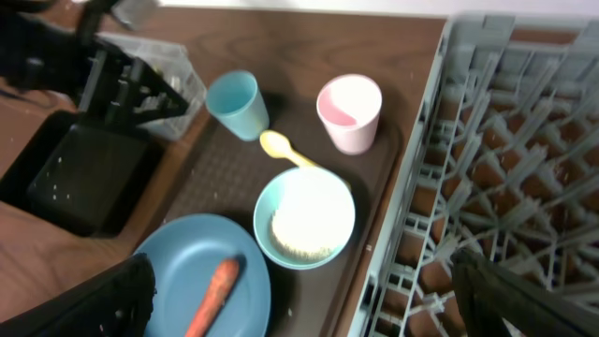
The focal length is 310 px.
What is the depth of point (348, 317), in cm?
33.5
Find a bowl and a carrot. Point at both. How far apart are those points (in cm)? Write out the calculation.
Bowl: pixel (306, 187), depth ~ 39.1 cm
Carrot: pixel (227, 270), depth ~ 36.6 cm
Difference in the image plane ~ 13.7 cm
Depth difference = 39.1 - 36.6 = 2.5 cm
Distance = sqrt(difference in the image plane**2 + depth difference**2) = sqrt(13.7**2 + 2.5**2) = 13.9 cm
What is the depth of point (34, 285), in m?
0.466
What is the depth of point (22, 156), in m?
0.548
